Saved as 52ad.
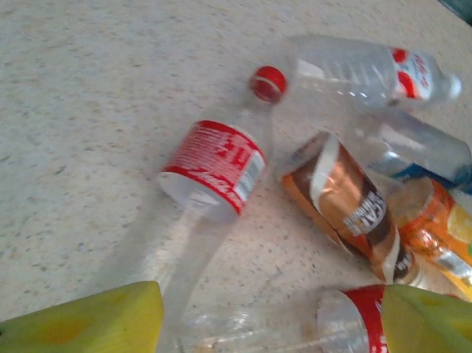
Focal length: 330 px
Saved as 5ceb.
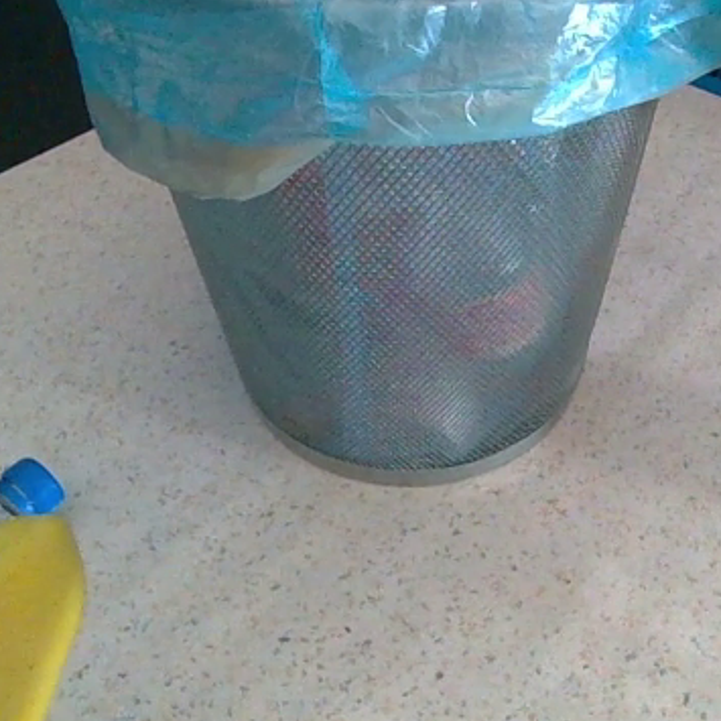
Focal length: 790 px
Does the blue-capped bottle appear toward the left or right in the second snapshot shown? left
